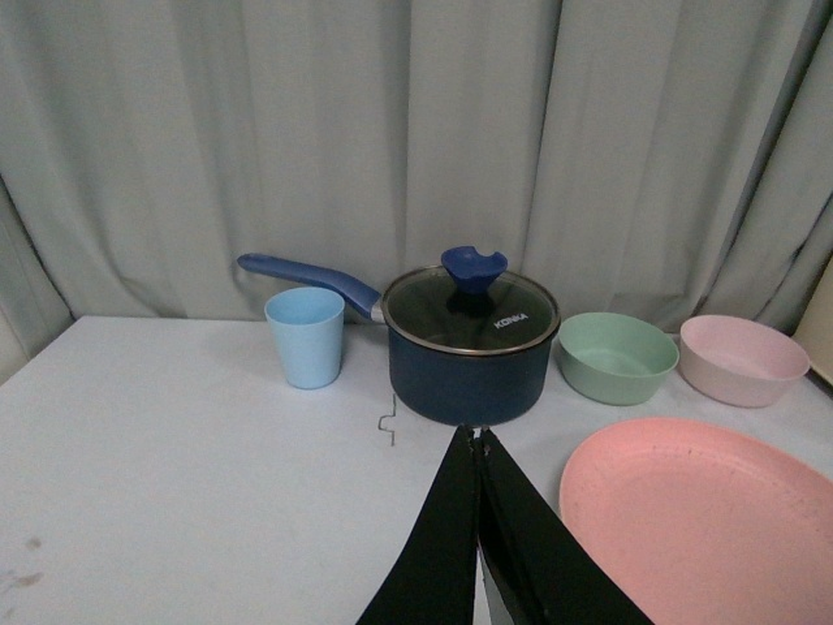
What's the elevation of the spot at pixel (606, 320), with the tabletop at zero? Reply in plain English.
It's 3.8 centimeters up.
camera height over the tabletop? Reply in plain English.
It's 33.6 centimeters up.
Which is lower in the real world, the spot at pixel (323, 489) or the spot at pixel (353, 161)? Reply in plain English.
The spot at pixel (323, 489) is lower.
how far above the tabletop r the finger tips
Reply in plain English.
The tips are 26.6 centimeters up.
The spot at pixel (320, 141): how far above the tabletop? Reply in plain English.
It's 22.9 centimeters up.
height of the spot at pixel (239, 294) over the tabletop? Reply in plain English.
It's 4.7 centimeters up.
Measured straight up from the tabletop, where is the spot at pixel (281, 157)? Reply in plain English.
Its height is 21.3 centimeters.
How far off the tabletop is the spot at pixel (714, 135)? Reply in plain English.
It's 24.3 centimeters up.
